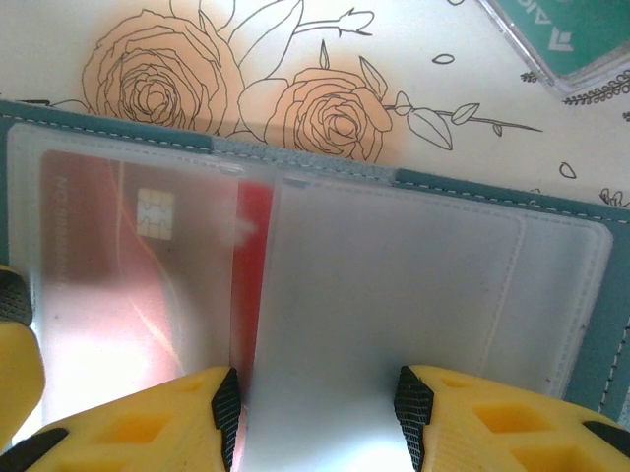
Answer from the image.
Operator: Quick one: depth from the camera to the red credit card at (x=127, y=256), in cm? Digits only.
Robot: 9
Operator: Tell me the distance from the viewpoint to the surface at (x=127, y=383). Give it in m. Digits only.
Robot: 0.09
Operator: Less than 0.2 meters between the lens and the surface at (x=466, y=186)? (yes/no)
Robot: Yes.
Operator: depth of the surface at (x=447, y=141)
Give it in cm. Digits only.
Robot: 8
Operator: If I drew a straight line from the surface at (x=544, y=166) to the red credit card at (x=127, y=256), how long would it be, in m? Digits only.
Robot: 0.10
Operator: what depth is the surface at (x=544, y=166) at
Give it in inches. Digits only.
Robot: 3
